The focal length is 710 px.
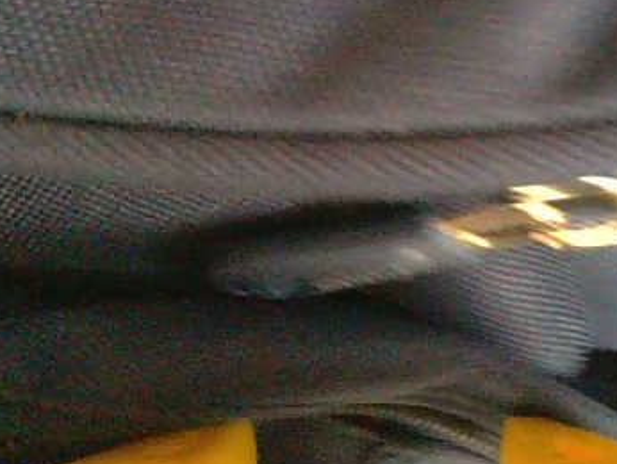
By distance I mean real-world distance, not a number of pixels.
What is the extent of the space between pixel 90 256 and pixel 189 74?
0.029 meters

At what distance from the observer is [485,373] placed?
9.6 centimetres

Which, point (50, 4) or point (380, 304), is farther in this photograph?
point (380, 304)

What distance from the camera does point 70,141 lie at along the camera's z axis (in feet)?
0.262

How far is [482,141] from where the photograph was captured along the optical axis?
3.09 inches

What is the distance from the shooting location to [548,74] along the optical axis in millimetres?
72

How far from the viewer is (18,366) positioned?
0.088 metres

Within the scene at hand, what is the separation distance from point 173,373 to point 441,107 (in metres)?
0.046

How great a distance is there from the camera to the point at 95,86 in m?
0.078

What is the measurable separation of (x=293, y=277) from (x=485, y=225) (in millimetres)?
26

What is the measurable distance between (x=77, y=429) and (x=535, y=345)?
0.062 meters

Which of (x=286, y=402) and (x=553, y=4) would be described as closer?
(x=553, y=4)

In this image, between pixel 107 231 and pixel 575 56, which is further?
pixel 107 231

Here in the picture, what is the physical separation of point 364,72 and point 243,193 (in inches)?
0.81

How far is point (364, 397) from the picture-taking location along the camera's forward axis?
3.74 inches

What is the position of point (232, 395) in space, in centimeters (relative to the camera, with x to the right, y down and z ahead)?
(-0.9, 2.0, 9.1)

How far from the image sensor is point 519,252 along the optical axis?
93mm

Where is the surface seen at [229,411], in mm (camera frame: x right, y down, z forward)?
(-10, 22, 91)

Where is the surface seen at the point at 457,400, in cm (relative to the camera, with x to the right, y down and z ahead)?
(2.1, 2.4, 10.0)

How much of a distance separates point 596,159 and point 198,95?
4.6cm

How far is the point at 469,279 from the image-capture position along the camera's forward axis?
0.094 meters
